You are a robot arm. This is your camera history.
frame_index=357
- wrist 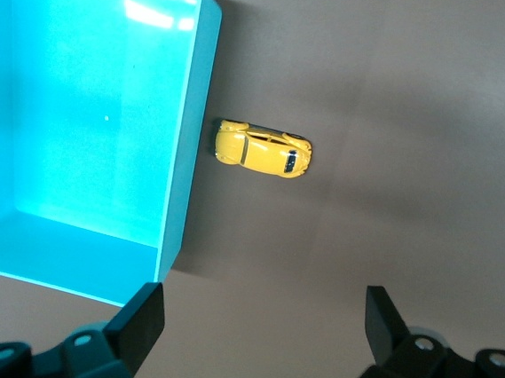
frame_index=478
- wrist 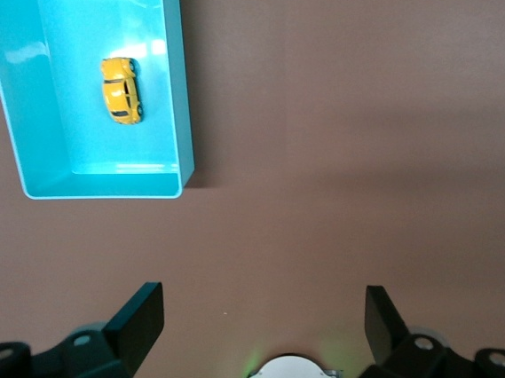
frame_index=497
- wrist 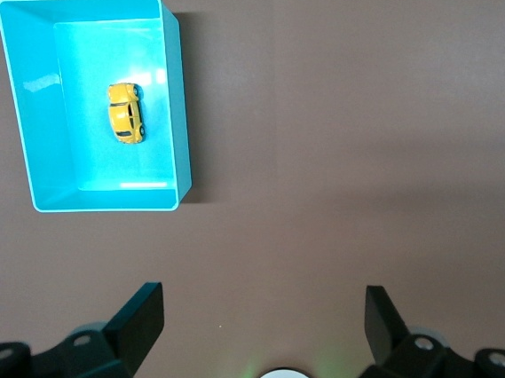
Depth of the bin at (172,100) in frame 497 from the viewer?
0.537 metres
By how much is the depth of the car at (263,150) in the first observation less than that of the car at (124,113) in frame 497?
0.218 metres
